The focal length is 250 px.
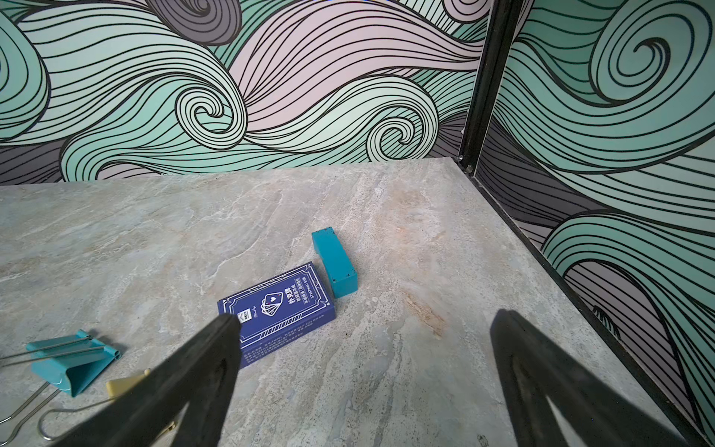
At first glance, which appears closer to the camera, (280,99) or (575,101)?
(575,101)

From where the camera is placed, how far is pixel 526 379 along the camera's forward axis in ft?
0.265

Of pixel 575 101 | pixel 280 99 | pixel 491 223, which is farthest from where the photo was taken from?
pixel 280 99

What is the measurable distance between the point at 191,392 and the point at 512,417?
0.322ft

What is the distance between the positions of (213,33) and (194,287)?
347mm

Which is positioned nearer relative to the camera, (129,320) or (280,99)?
(129,320)

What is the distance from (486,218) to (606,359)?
20.4 centimetres

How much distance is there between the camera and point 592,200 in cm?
27.9

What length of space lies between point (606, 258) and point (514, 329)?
0.925ft

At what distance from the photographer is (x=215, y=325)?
85mm

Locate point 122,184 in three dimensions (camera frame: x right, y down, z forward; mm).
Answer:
(-453, -63, 470)

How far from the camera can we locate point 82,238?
1.126 feet

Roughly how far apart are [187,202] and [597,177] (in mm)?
566

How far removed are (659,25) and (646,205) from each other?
146 millimetres

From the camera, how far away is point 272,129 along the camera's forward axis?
0.457 metres

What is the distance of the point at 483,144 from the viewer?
45.0 centimetres

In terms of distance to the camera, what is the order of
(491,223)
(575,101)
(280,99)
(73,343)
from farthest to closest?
(280,99) > (491,223) > (575,101) > (73,343)

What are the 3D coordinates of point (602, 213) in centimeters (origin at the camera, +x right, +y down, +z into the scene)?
(25.7, -0.7, 27.0)

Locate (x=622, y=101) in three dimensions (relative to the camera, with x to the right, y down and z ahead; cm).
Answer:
(25.4, -10.9, 24.6)

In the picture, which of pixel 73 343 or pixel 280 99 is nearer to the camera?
pixel 73 343

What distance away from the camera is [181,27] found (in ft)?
1.208

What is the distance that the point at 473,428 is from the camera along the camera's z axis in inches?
6.98

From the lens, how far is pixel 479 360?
0.215 m
